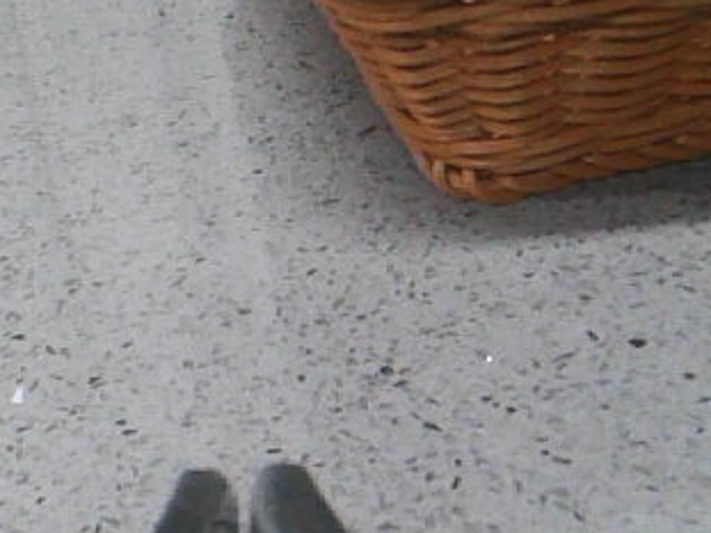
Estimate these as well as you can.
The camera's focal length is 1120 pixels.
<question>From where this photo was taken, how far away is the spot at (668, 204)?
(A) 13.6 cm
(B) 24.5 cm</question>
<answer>B</answer>
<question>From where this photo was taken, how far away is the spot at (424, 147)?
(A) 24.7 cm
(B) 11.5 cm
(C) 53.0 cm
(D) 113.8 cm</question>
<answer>A</answer>
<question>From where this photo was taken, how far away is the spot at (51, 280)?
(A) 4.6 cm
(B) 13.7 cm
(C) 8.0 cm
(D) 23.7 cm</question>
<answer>D</answer>
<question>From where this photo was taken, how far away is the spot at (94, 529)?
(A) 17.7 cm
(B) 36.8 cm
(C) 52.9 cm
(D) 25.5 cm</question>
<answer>A</answer>
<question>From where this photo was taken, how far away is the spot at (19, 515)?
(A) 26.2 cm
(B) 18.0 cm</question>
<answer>B</answer>
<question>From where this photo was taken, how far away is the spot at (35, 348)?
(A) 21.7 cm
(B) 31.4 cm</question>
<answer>A</answer>
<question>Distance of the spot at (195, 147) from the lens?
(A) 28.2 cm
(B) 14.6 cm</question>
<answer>A</answer>
